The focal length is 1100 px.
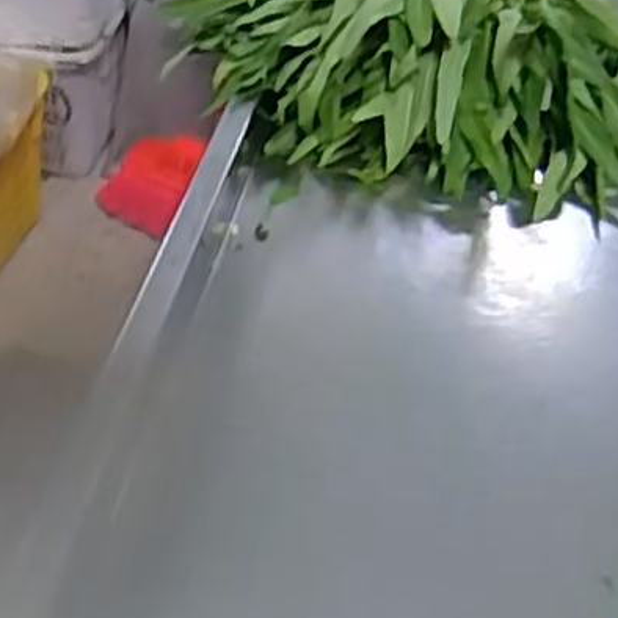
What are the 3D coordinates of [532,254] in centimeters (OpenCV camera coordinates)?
(15.8, -3.9, 78.3)

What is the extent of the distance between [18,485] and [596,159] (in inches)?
41.40

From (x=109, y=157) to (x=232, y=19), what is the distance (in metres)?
1.157

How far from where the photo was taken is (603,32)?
0.897 meters

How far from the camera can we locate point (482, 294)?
723 millimetres

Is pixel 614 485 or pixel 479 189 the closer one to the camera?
pixel 614 485

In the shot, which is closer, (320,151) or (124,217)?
(320,151)

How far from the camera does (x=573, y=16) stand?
0.888 m

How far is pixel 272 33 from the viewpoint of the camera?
2.737 ft

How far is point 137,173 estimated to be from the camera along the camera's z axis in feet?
6.063

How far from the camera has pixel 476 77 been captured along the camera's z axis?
801 mm

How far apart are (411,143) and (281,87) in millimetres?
108

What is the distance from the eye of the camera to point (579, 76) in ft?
2.729

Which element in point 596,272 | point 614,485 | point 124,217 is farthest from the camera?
point 124,217

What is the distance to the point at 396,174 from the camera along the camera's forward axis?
2.676 feet

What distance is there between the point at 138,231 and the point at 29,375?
30.5 centimetres

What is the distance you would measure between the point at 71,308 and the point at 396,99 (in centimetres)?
116.7

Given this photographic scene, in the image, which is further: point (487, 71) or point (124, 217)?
point (124, 217)

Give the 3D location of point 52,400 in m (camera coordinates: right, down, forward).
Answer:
(-0.402, 0.143, 1.718)

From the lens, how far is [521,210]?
31.59 inches

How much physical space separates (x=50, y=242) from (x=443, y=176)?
124.6cm

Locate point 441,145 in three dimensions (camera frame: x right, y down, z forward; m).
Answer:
(0.097, -0.120, 0.802)

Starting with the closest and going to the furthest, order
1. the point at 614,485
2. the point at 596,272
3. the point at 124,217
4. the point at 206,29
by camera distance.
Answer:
the point at 614,485, the point at 596,272, the point at 206,29, the point at 124,217
